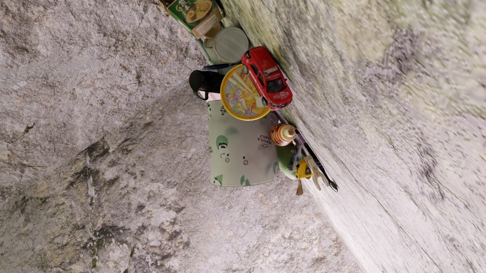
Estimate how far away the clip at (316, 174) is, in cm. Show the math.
Opposite edges: (304, 158), (321, 189)
Physical size: about 9.9 cm
Apparent size = sqrt((321 - 304)^2 + (189 - 158)^2) = 35 px
Focal length: about 350 px
Depth = focal length * physical size / apparent size = 350 * 9.9 / 35 = 99.0 cm
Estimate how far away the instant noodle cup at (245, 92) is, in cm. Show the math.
Opposite edges: (229, 70), (259, 119)
Physical size: about 12.5 cm
Apparent size = sqrt((259 - 229)^2 + (119 - 70)^2) = 57 px
Depth = focal length * physical size / apparent size = 350 * 12.5 / 57 = 76.8 cm
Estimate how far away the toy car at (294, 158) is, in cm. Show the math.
Opposite edges: (299, 143), (291, 171)
Physical size: about 8.6 cm
Apparent size = sqrt((299 - 291)^2 + (171 - 143)^2) = 29 px
Depth = focal length * physical size / apparent size = 350 * 8.6 / 29 = 103.8 cm
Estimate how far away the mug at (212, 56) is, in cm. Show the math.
Opposite edges: (195, 39), (234, 65)
Physical size: about 14.0 cm
Apparent size = sqrt((234 - 195)^2 + (65 - 39)^2) = 47 px
Depth = focal length * physical size / apparent size = 350 * 14.0 / 47 = 104.3 cm
